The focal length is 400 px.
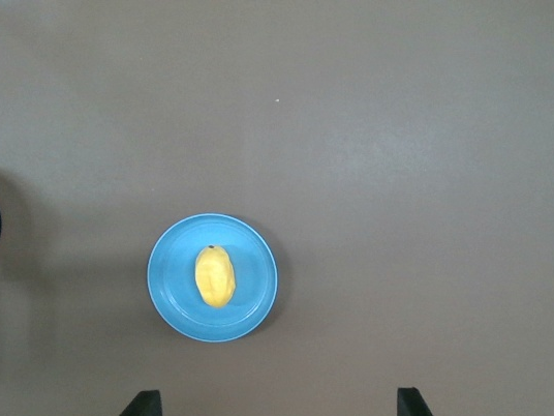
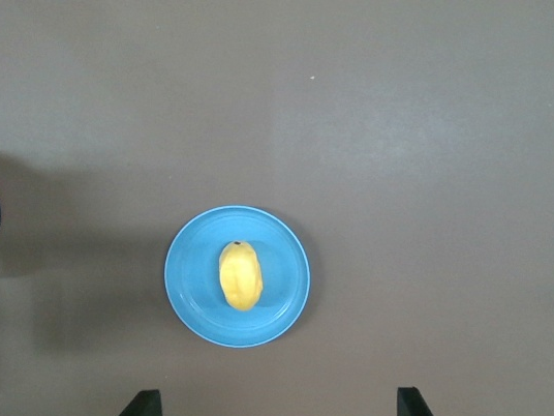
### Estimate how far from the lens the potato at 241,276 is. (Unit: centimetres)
49.6

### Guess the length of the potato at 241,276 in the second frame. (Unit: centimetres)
8.8

